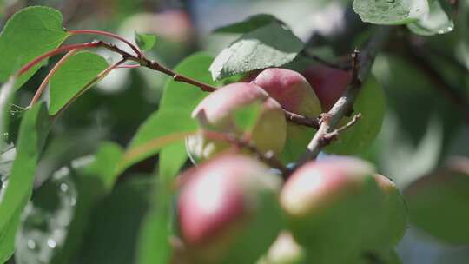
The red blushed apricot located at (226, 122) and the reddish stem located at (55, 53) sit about 0.092 m from each other.
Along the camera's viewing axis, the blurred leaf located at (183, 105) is 0.502 m out.
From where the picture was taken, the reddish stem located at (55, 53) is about 0.471 m away.
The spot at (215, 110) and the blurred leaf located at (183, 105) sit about 0.082 m from each other.
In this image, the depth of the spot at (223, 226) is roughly 0.371 m.
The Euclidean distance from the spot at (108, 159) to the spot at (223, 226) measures 0.112 m.
